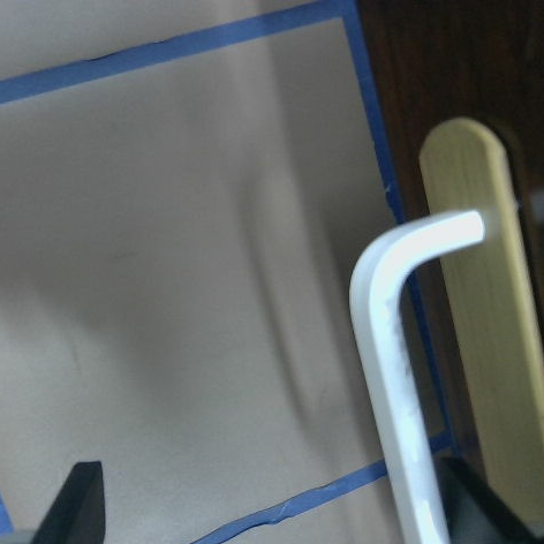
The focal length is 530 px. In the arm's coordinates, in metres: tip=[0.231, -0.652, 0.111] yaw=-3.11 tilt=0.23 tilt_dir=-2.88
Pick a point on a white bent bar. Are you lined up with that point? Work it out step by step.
White bent bar: at (420, 241)
Where the gripper would land: (198, 379)
Offset right in the image: about 0.046 m
Offset up in the image: about 0.068 m
Image right, in the arm's axes = (cos(yaw), sin(yaw)) = (cos(-3.11), sin(-3.11)) = (-1.000, -0.032)
Image up, in the arm's axes = (-sin(yaw), cos(yaw)) = (0.032, -1.000)
Move = offset right * image right + offset up * image up = 0.046 * (-1.000, -0.032) + 0.068 * (0.032, -1.000) = (-0.044, -0.069) m
Goal = tip + move = (0.231, -0.652) + (-0.044, -0.069) = (0.187, -0.721) m
Length of the move = sqrt((-0.044)^2 + (-0.069)^2) = 0.082 m
Lined up (within 0.02 m)? 0.082 >= 0.02, so no
